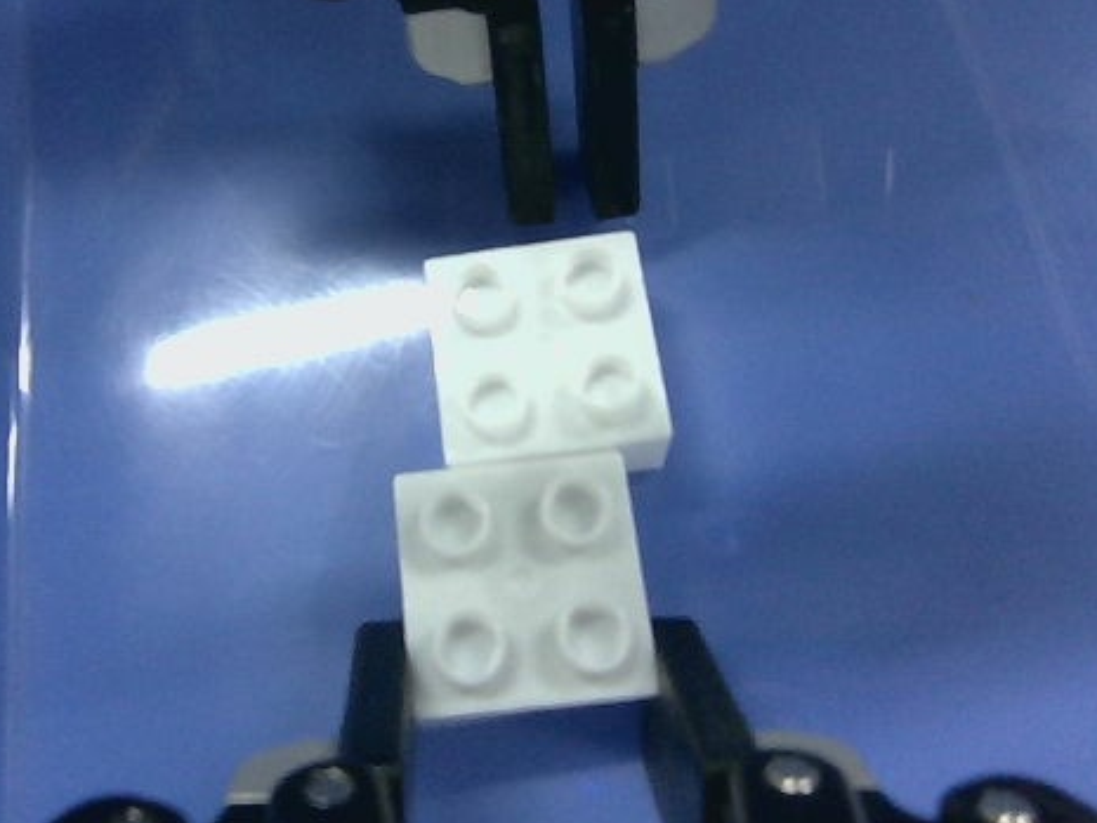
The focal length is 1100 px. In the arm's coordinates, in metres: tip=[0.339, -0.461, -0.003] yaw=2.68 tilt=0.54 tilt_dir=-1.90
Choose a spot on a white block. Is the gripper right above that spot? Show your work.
White block: pixel (527, 619)
Spot straight below the gripper: (526, 689)
Error right in the picture ≈ 0.001 m
Error up in the picture ≈ 0.006 m
Picture right, in the arm's axes = (cos(yaw), sin(yaw)) = (cos(2.68), sin(2.68)) = (-0.895, 0.445)
Picture up, in the arm's axes = (-sin(yaw), cos(yaw)) = (-0.445, -0.895)
Move = error right × picture right + error up × picture up = 0.001 × (-0.895, 0.445) + 0.006 × (-0.445, -0.895) = (-0.004, -0.005) m
Target = tip + move = (0.339, -0.461) + (-0.004, -0.005) = (0.335, -0.466) m
Length of the move = √((-0.004)² + (-0.005)²) = 0.006 m
Lined up (within 0.02 m)? 0.006 < 0.02, so yes
